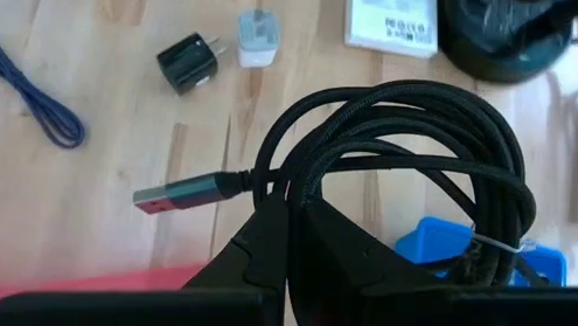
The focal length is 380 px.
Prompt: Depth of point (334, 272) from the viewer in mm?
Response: 72 mm

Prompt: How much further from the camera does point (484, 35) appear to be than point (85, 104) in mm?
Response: 51 mm

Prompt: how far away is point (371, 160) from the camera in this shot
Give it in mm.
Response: 121 mm

